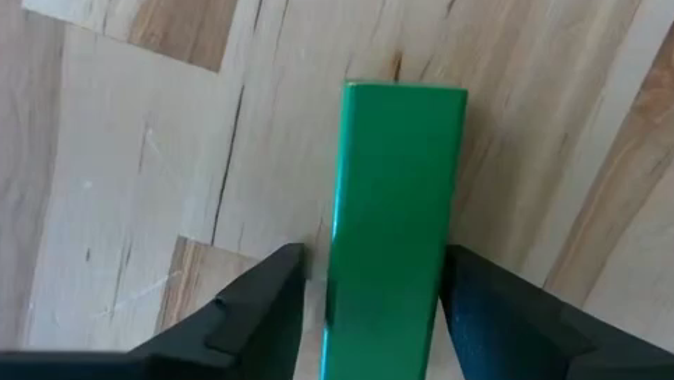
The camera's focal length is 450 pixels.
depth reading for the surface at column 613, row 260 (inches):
4.1
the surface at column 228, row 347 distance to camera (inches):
2.4
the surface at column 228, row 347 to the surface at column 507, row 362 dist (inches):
1.8
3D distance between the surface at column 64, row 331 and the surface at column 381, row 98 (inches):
4.0
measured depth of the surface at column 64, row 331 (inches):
4.6
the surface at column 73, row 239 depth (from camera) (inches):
4.3
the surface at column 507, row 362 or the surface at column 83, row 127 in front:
surface at column 507, row 362
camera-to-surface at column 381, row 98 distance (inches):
3.3
